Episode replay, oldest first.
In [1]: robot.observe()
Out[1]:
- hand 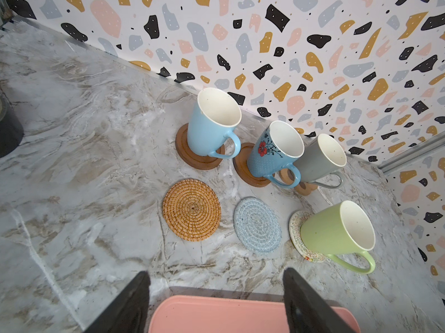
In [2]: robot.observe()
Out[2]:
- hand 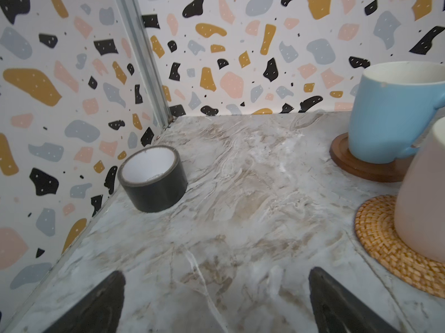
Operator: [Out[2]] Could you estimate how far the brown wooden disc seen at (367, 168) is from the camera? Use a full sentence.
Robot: The estimated depth of the brown wooden disc seen at (367, 168) from the camera is 25.7 centimeters.
